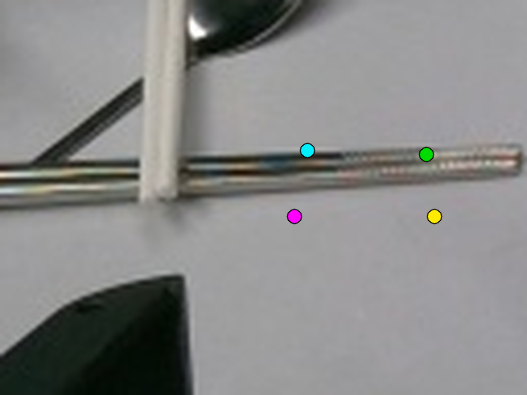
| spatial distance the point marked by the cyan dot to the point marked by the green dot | 1.2 in. |
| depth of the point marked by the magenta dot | 8.0 in. |
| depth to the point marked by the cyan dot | 8.6 in. |
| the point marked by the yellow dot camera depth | 7.5 in. |
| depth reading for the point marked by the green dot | 7.9 in. |
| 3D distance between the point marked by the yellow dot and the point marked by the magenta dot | 1.3 in. |
